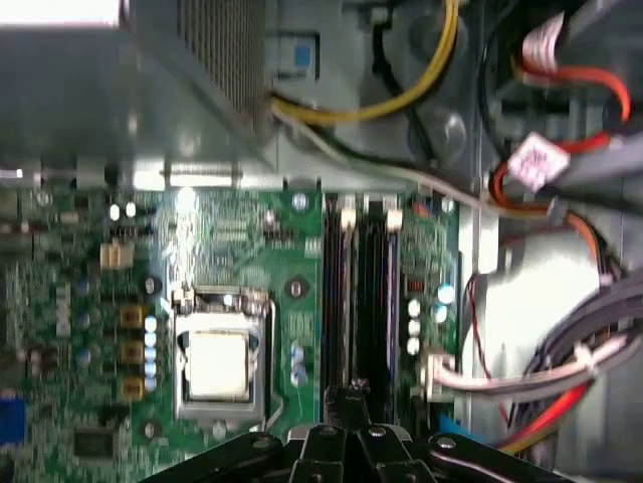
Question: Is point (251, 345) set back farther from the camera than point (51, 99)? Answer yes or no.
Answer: yes

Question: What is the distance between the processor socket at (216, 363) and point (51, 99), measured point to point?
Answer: ~13.9 centimetres

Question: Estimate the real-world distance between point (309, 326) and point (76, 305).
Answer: ~12.2 centimetres

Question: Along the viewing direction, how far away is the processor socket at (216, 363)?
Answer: ~19.7 centimetres

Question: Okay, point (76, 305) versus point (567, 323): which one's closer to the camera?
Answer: point (567, 323)

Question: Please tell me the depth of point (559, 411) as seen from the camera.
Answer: ~14.6 centimetres

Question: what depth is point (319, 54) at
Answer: ~20.8 centimetres

